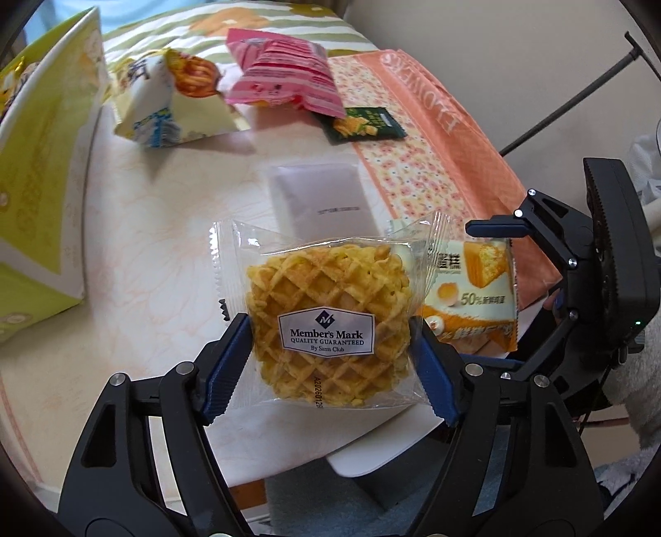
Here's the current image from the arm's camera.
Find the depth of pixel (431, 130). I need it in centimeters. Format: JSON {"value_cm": 28.0}
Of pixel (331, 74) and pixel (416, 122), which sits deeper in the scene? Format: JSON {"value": "pixel (416, 122)"}
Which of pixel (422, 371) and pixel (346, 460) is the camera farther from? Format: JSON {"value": "pixel (346, 460)"}
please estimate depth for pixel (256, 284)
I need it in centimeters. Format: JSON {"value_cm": 10.7}
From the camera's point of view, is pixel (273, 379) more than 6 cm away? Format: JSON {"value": true}
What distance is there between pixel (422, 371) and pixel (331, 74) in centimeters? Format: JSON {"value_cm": 24.9}
